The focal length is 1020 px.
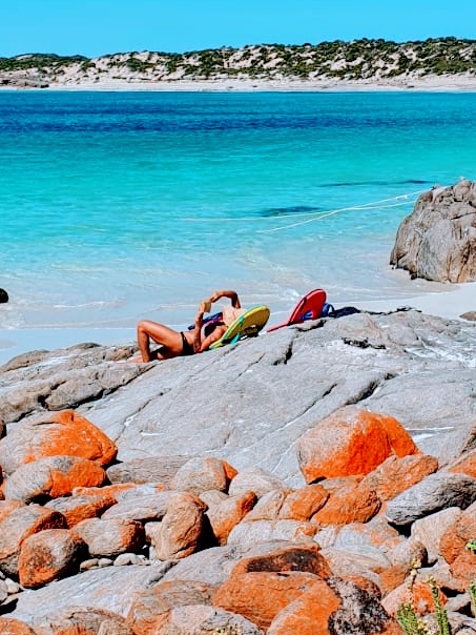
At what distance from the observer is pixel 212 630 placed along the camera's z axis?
14.5 ft

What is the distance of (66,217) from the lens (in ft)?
83.2

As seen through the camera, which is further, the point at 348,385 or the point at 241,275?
the point at 241,275

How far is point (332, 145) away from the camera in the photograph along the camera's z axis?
4692 cm

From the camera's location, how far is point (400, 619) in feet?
13.2

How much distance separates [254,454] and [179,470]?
34.7 inches

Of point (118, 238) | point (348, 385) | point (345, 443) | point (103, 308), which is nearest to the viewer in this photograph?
point (345, 443)

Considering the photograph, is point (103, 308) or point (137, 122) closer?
point (103, 308)

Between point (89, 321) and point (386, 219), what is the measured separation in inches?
456

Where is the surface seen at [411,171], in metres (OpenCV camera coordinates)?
(6.12, -5.14, 35.91)

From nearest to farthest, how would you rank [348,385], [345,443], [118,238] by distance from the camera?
[345,443] → [348,385] → [118,238]

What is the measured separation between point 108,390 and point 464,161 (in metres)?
32.3

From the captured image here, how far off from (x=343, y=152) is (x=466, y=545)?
39327 mm

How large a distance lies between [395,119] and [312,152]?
1035 inches

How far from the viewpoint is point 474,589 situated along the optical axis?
4.06 m

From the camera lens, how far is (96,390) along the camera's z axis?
9.33m

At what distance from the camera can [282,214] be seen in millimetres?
25363

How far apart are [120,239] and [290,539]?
1705 centimetres

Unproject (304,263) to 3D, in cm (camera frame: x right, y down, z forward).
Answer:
(123, -101, 1900)

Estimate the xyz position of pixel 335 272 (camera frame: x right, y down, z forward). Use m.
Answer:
(1.74, -0.80, 18.23)

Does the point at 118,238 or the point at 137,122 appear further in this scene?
the point at 137,122

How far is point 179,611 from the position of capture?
4.57 m

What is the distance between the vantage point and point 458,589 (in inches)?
186
